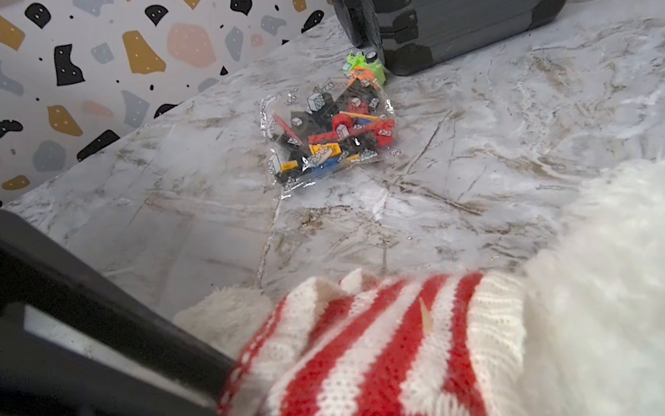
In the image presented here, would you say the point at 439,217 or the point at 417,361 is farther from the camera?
the point at 439,217

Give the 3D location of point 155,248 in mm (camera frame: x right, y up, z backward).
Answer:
(-149, -36, -403)

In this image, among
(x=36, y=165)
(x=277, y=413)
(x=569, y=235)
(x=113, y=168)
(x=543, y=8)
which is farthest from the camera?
(x=36, y=165)

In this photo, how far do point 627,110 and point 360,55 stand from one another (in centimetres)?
26.8

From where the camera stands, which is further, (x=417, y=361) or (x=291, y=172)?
(x=291, y=172)

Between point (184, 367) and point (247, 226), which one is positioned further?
point (247, 226)

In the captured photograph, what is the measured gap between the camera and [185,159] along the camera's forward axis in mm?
500

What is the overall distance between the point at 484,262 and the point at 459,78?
23.6 centimetres

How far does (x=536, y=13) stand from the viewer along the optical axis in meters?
0.46

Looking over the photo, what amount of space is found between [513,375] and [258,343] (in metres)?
0.07

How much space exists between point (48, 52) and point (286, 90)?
27.9cm

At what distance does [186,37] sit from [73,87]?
15.0 cm

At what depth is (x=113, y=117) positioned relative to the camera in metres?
0.64

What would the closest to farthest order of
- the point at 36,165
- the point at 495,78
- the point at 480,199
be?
1. the point at 480,199
2. the point at 495,78
3. the point at 36,165

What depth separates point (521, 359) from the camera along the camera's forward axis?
102 mm

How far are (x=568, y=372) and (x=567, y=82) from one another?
0.35 m

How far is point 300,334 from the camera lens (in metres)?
0.12

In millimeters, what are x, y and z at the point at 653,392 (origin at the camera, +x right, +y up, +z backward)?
(82, -44, -94)

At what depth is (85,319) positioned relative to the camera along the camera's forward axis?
10.3 centimetres

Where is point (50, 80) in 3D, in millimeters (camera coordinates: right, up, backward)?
(-327, 135, -601)

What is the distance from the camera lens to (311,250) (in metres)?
0.34

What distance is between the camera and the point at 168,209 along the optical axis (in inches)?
17.38

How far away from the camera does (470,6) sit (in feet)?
1.45
